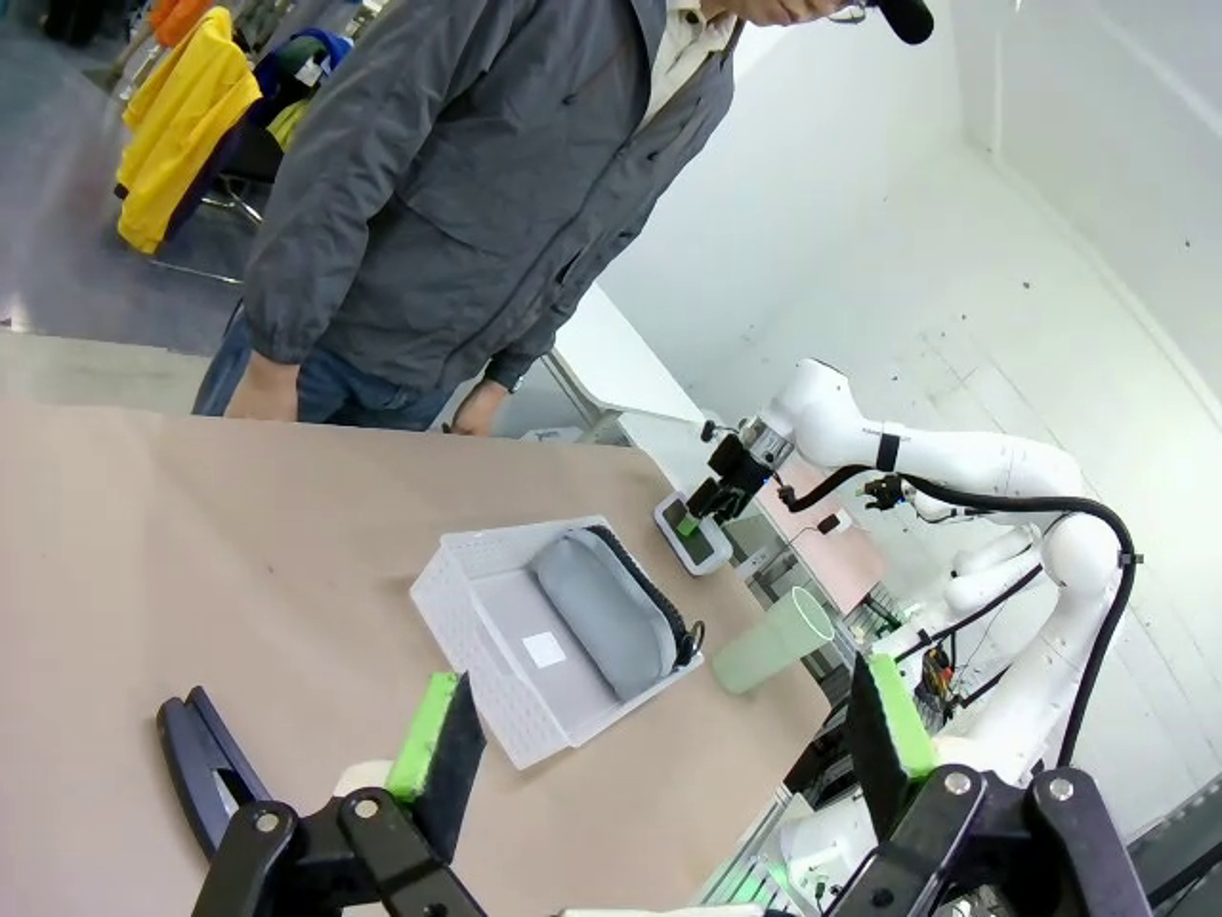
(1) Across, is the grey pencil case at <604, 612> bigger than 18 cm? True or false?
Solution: False
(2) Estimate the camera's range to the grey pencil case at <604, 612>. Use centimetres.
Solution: Around 69.9 cm
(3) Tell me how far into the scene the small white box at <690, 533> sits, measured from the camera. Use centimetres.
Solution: Around 108.7 cm
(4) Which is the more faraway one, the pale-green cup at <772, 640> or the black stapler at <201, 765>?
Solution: The pale-green cup
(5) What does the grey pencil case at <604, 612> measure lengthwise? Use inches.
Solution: Around 7.4 in
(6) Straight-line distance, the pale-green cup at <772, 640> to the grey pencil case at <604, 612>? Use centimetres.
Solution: Around 30.6 cm
